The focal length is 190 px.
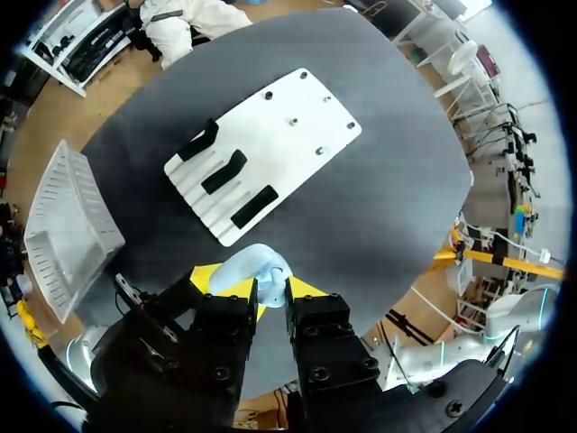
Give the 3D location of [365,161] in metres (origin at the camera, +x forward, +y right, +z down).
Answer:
(0.300, 0.152, -0.086)

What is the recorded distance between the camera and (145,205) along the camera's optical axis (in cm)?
25.2

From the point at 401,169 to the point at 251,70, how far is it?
1.101ft

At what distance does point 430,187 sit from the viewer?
1.080 ft

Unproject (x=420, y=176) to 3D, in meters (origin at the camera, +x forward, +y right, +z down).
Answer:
(0.323, 0.307, -0.074)

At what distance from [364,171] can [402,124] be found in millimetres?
165

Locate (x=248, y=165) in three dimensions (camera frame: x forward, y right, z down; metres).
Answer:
(0.267, -0.043, -0.065)

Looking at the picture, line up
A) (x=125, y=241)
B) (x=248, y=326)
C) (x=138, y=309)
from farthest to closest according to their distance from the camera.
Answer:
(x=125, y=241)
(x=138, y=309)
(x=248, y=326)

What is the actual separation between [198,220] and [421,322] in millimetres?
1998

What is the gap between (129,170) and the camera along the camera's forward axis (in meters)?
0.25

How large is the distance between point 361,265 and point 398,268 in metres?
0.10

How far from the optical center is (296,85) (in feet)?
0.90

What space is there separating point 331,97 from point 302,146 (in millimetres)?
115

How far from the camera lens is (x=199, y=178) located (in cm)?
25.7

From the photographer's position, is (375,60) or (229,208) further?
(375,60)

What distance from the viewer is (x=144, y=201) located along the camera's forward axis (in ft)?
0.83

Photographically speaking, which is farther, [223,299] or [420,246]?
[420,246]

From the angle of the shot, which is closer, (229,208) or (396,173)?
(229,208)

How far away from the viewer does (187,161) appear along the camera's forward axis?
254mm

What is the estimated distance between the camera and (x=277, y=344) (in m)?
0.29

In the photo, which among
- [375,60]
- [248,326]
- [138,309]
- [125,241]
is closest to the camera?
[248,326]

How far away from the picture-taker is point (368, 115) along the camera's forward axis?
0.985 feet

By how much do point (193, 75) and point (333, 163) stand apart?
0.29 meters
